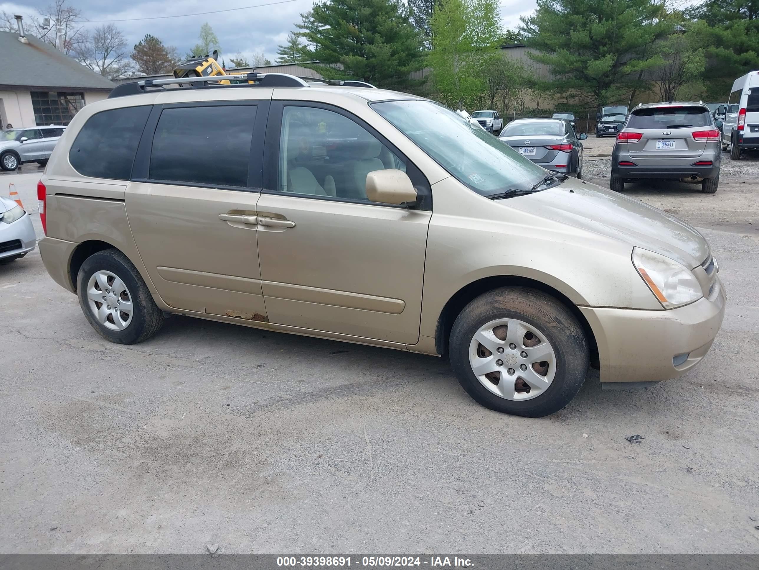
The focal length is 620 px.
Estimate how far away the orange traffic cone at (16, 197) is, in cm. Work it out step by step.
Edge pixels: (10, 182), (22, 208)
Actual size ≈ 39.6 cm
Size in pixels = √((22 - 10)² + (208 - 182)²) = 29 px
Depth = focal length × actual size / size in pixels = 620 × 39.6 / 29 = 846.6 cm
